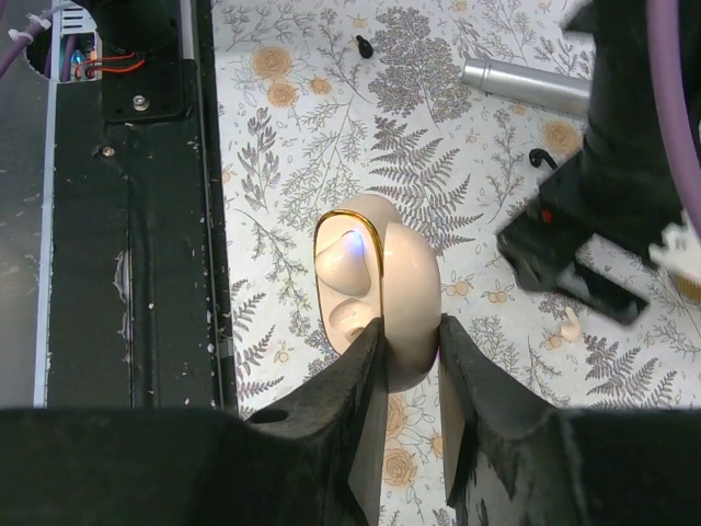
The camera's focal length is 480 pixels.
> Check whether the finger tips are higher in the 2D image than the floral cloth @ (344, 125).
No.
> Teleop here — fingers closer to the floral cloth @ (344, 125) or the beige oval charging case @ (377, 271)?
Should be the beige oval charging case.
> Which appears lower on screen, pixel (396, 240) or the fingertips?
In the picture, the fingertips appear lower than pixel (396, 240).
